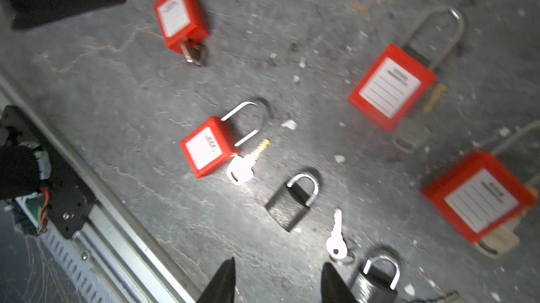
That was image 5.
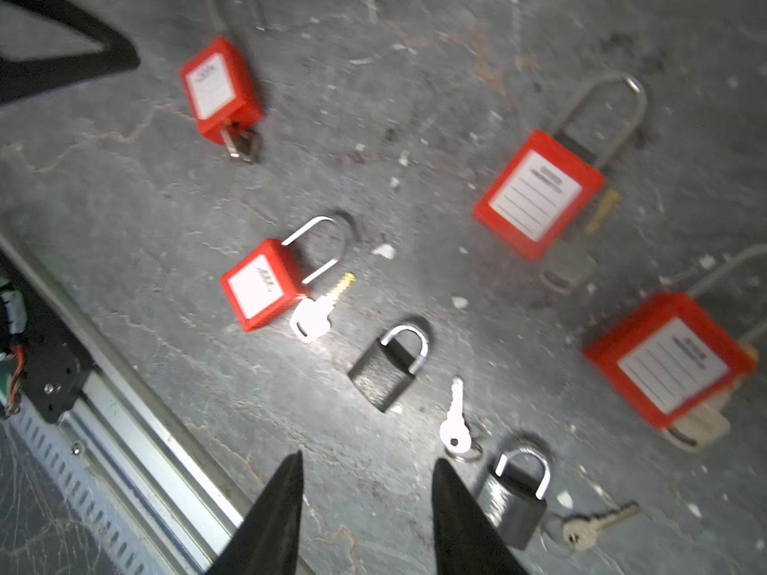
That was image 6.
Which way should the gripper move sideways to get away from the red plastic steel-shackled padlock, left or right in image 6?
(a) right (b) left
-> (b) left
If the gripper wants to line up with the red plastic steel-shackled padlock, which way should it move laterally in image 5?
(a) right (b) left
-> (a) right
